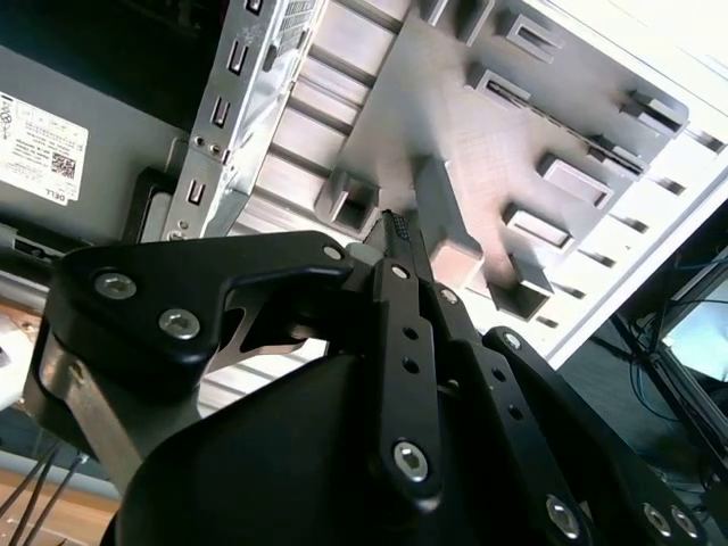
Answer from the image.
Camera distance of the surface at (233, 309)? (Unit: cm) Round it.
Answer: 10 centimetres
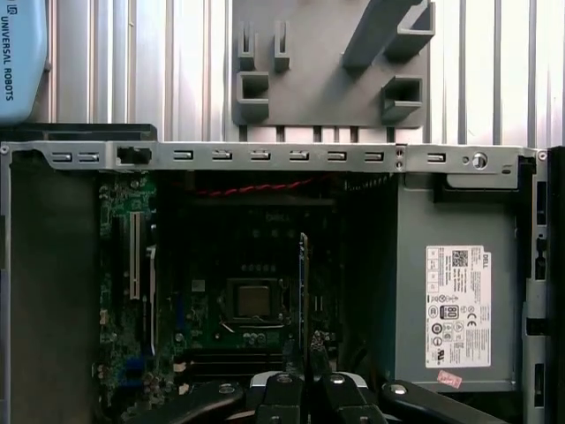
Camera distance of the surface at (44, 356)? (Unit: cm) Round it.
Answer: 27 centimetres
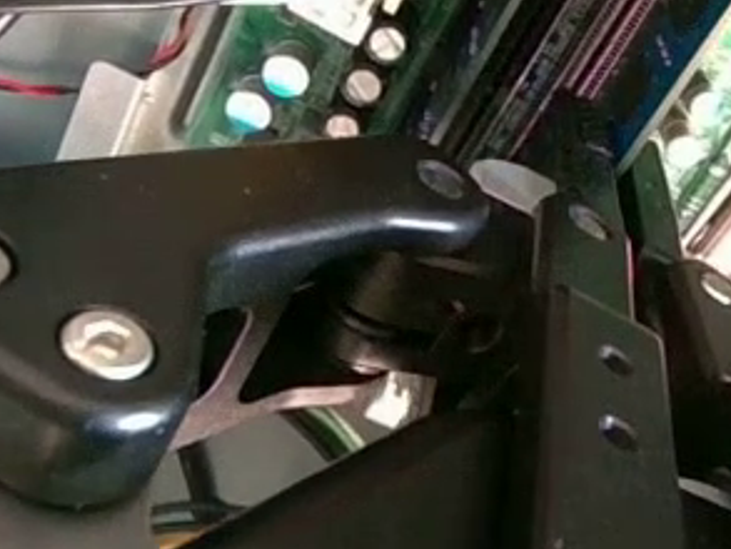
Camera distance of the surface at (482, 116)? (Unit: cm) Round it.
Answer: 17 centimetres
